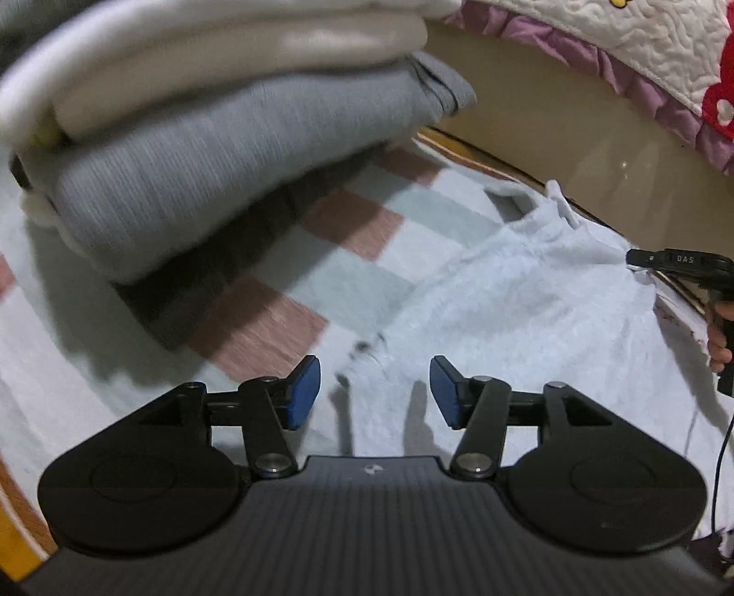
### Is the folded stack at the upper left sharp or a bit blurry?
It looks a bit blurry, with soft edges and little crisp detail.

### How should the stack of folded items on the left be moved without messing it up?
Support it from underneath and keep it level so the folded layers don't slide apart.

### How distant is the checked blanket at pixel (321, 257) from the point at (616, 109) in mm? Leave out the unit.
415

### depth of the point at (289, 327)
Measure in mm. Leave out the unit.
214

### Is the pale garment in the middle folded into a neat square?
No, it is spread out loosely with wrinkles.

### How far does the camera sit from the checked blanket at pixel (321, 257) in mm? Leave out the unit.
257

